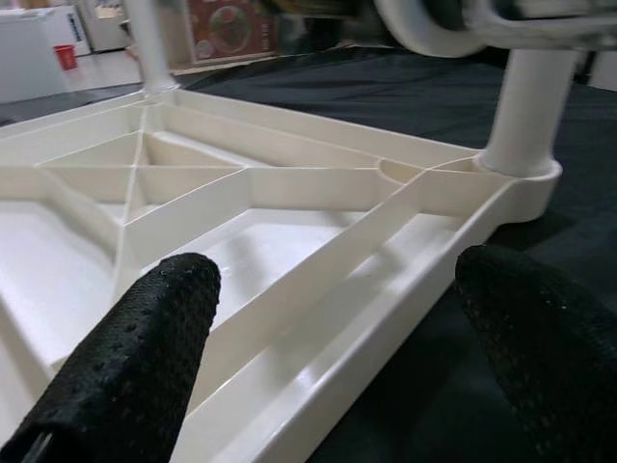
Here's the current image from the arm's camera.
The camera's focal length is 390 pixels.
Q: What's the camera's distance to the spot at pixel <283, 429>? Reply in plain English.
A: Somewhere near 11 cm.
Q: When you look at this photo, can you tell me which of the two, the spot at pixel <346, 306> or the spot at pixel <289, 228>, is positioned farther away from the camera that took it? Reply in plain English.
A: Farther: the spot at pixel <289, 228>
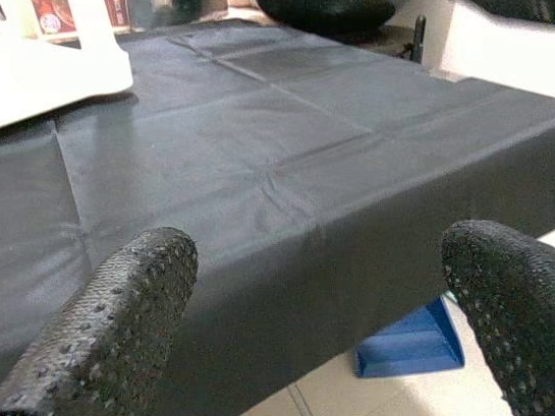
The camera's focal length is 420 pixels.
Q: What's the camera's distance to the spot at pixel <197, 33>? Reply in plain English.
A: Somewhere near 90 cm.
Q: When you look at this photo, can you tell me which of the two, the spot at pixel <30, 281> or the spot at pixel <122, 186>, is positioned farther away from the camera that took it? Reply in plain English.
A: Farther: the spot at pixel <122, 186>
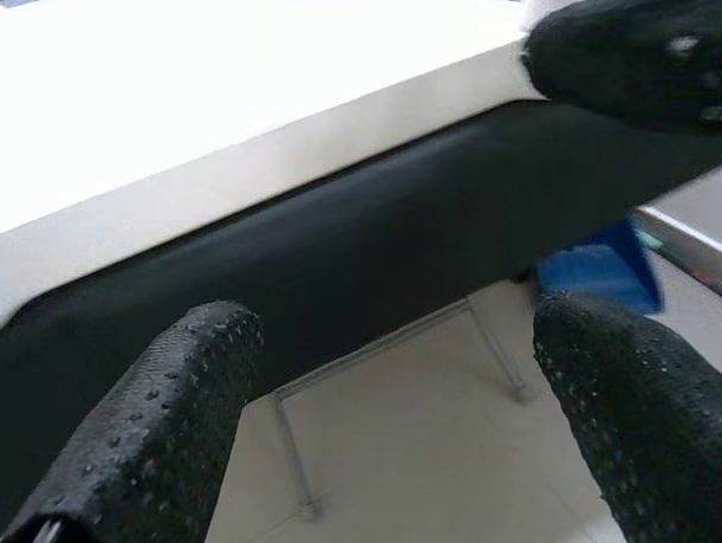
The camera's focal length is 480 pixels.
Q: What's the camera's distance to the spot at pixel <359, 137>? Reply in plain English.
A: Somewhere near 26 cm.
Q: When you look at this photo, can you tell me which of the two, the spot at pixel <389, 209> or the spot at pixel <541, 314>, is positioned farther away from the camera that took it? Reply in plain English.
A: Farther: the spot at pixel <389, 209>
